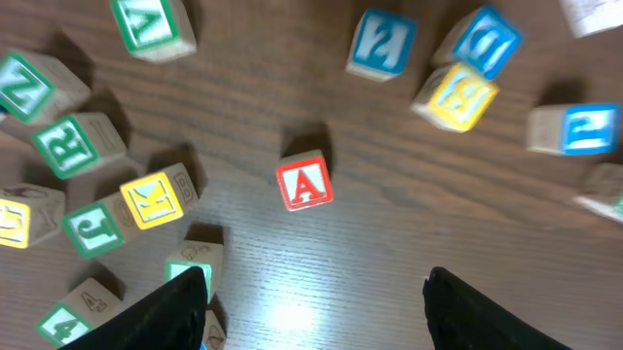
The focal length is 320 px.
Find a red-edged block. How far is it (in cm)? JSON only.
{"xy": [304, 180], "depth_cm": 19.0}
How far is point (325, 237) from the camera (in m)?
0.23
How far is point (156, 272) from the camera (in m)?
0.23
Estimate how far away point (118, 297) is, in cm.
23.8
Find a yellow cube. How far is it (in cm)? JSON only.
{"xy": [458, 93], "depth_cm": 18.1}
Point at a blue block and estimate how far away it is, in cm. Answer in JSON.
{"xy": [490, 42], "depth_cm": 17.7}
